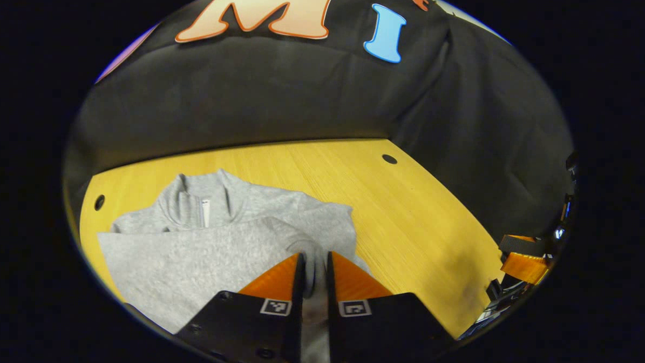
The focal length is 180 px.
Could you tell me how far apart pixel 364,98 and pixel 262,234 really are? I need it in cm. Number only. Answer: 45.9
What's the distance from my viewpoint to pixel 364,98? I need it in cm. Number only. Answer: 42.9
Camera-wise, pixel 219,163 or pixel 247,259, which is closer? Answer: pixel 247,259
If you measured straight from pixel 219,163 to pixel 197,135 with a ruler, what would you get? I need it in cm. Number only. Answer: 11.1
whether pixel 197,135 is farther from the viewer than pixel 242,270 Answer: yes
Is the distance from the camera to pixel 262,234 smaller than the distance from the camera to pixel 287,303? Answer: no
